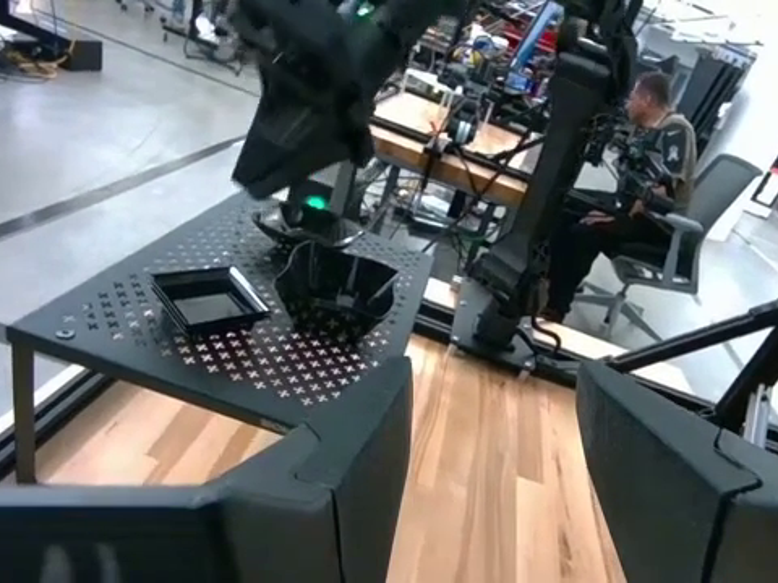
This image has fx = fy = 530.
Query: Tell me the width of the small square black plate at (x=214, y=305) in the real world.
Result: 6.2 cm
